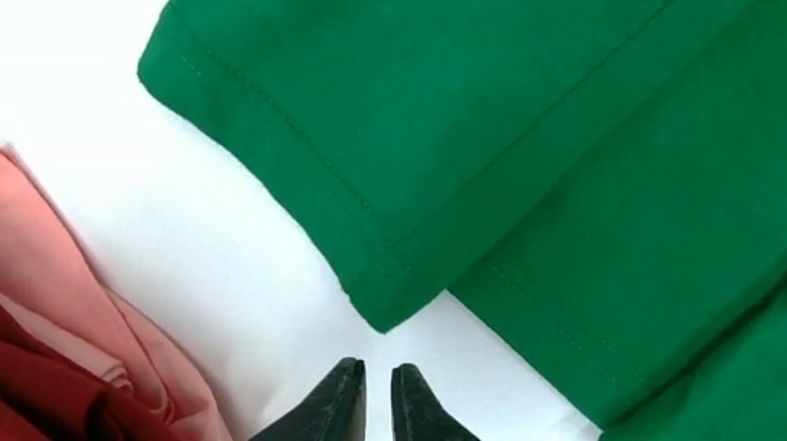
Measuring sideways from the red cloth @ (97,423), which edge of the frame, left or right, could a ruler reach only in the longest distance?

right

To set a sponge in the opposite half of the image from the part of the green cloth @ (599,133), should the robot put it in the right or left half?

left

